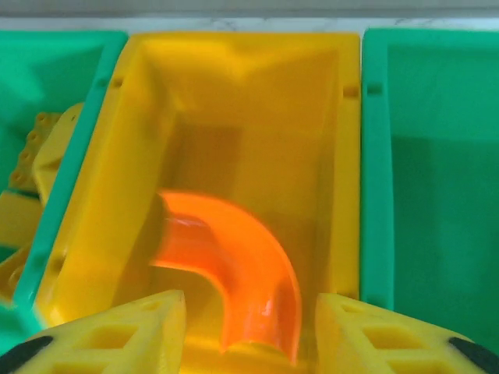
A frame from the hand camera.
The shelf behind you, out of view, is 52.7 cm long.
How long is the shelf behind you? 52.7 cm
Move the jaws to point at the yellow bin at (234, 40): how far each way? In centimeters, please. Jog 0.9 cm left and 7.6 cm up.
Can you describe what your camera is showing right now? I see colourful plastic bins side by side, with toy pieces in some of them and my yellow gripper fingers at the bottom of the view.
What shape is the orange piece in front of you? A curved arc, like a bent chute
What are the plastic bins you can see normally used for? Storing and sorting items
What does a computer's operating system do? It manages the computer's hardware and lets other programs run on it.
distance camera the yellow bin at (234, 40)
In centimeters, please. It's 15.4 cm away.
